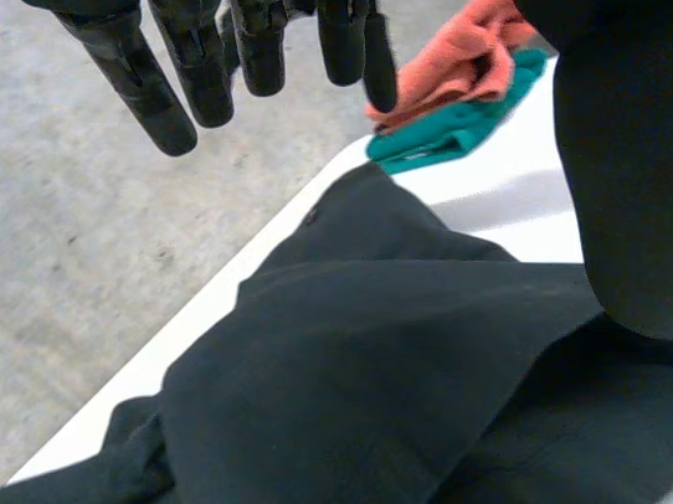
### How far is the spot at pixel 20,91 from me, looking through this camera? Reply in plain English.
The distance between the lens and the spot at pixel 20,91 is 611 millimeters.

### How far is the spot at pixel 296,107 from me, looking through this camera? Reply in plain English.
The distance between the lens and the spot at pixel 296,107 is 881 millimeters.

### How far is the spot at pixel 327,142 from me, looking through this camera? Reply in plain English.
The distance between the lens and the spot at pixel 327,142 is 918 millimeters.

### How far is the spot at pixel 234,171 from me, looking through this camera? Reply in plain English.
The distance between the lens and the spot at pixel 234,171 is 789 millimeters.

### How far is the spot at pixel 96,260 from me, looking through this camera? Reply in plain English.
The distance between the lens and the spot at pixel 96,260 is 648 millimeters.

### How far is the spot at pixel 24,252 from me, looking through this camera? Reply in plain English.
The distance between the lens and the spot at pixel 24,252 is 599 millimeters.

